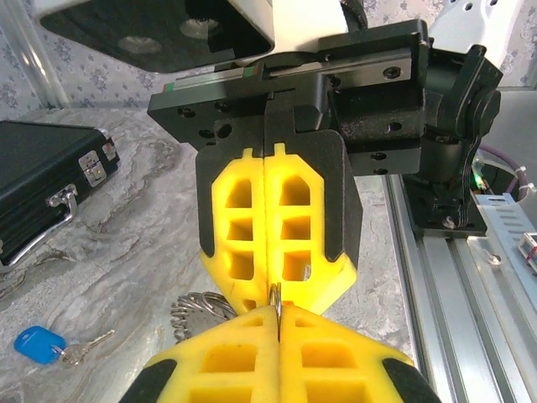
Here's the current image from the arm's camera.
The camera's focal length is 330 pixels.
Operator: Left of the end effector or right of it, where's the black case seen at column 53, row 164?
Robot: Left.
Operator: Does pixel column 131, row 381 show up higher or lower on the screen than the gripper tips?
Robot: Lower.
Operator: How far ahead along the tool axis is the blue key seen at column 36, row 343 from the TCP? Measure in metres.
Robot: 0.116 metres.
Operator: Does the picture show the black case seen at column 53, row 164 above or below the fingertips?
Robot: Above.
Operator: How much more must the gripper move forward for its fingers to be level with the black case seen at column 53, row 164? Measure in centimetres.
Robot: 27.8 centimetres.
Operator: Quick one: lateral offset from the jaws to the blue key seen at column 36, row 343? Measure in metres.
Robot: Left: 0.193 metres.
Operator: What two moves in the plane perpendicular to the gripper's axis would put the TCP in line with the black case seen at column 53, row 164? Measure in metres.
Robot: Left: 0.251 metres / down: 0.048 metres.
